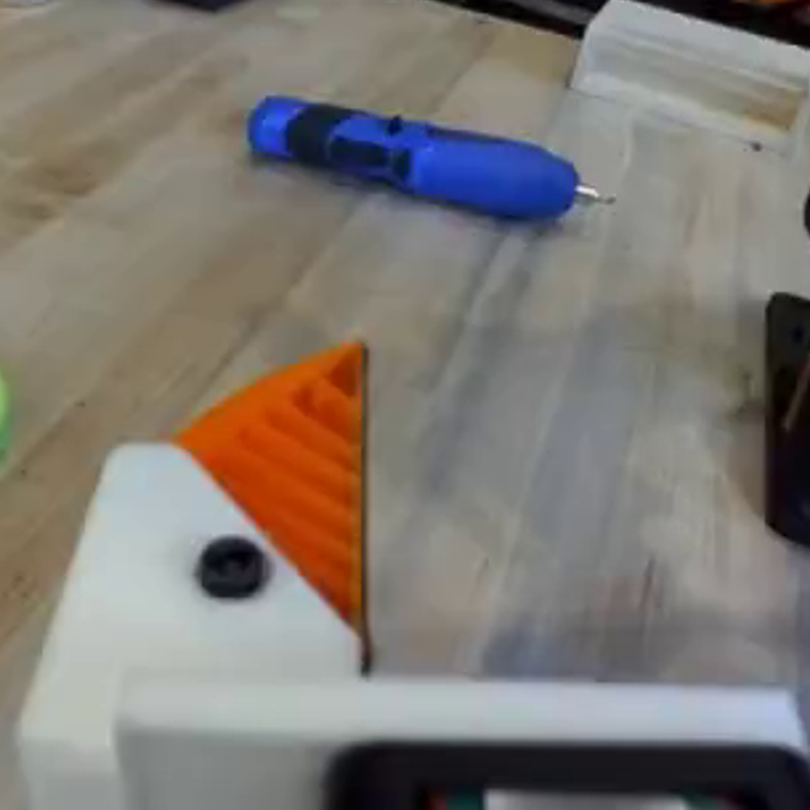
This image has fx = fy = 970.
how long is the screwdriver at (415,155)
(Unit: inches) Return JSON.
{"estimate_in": 9.5}

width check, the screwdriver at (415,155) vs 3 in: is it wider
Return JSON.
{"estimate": false}

